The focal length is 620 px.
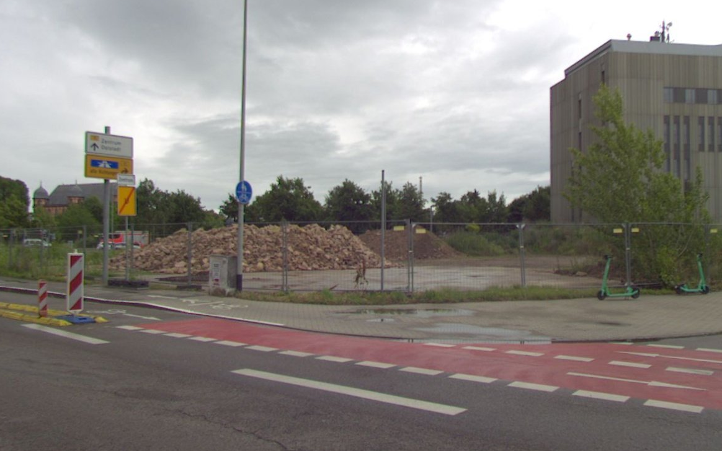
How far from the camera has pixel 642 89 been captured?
73536 millimetres

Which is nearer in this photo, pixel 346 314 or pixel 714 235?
pixel 346 314

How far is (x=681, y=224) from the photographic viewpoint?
20.9 metres

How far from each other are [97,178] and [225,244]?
10201 millimetres

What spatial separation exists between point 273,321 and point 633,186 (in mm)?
13031

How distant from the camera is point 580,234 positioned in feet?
179

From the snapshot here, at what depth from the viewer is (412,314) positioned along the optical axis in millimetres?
13308

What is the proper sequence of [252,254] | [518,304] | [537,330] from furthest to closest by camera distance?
1. [252,254]
2. [518,304]
3. [537,330]

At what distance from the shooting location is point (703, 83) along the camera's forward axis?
2931 inches

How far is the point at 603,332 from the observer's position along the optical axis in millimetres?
10605

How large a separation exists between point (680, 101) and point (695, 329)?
73.0 meters

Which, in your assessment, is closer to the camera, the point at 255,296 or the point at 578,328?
the point at 578,328

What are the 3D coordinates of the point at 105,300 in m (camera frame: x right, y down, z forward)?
(-6.69, 1.90, 16.42)

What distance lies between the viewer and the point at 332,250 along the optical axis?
32904mm

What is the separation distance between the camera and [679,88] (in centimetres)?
7409

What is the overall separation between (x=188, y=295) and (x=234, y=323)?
17.1 ft

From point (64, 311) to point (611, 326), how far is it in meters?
11.4

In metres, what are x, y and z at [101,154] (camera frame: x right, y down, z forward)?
(-8.54, -2.26, 20.67)

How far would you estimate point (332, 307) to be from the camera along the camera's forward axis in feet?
47.9

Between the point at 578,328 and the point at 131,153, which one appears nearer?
the point at 578,328

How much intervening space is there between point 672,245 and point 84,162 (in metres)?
19.2

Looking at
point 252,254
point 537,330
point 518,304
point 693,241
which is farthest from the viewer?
point 252,254

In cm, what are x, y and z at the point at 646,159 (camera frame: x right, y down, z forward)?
(969, -218, 2070)
